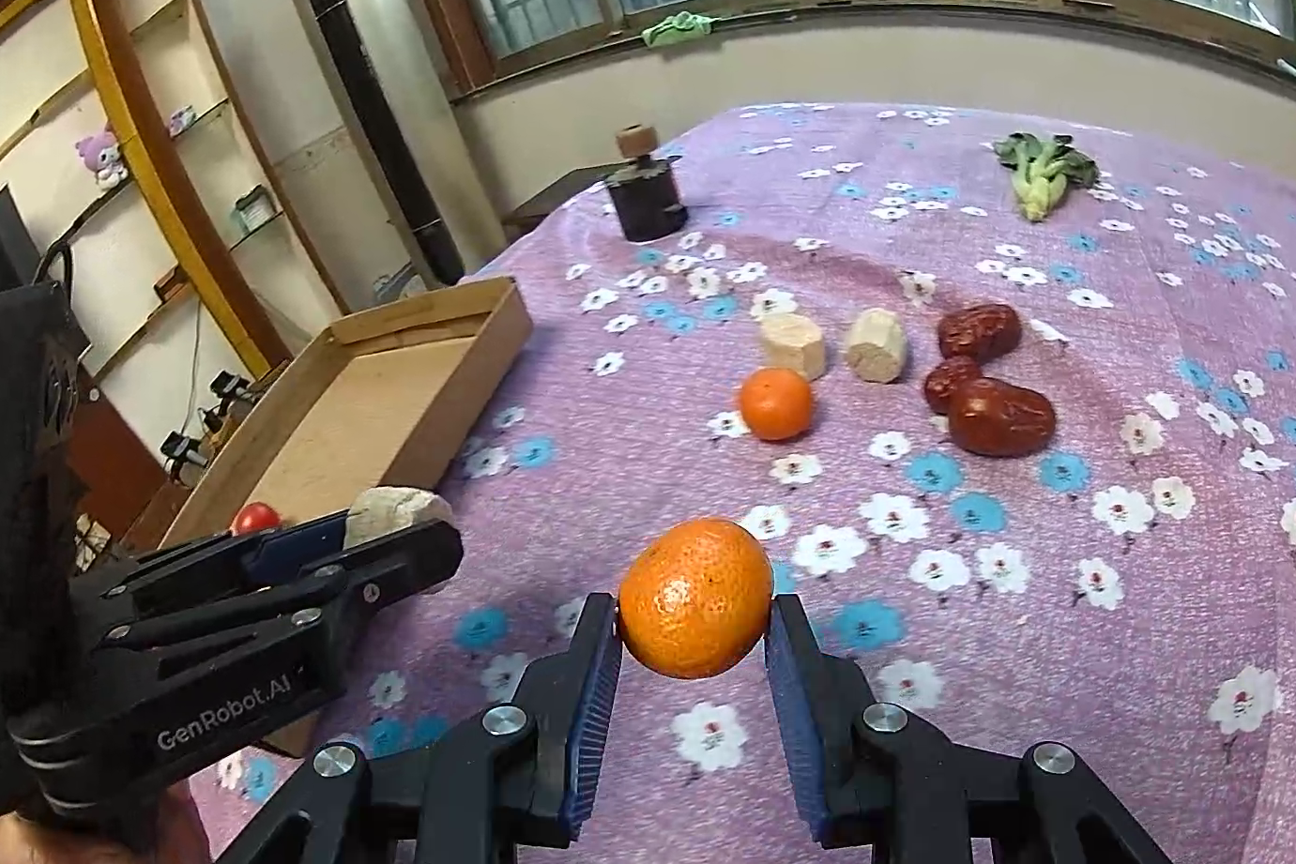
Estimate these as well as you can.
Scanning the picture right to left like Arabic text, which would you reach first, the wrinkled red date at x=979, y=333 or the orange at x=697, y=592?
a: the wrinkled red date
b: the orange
a: the wrinkled red date
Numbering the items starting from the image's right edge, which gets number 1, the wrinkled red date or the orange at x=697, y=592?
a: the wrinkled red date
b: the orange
a: the wrinkled red date
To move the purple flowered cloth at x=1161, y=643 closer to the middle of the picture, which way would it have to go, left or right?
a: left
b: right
a: left
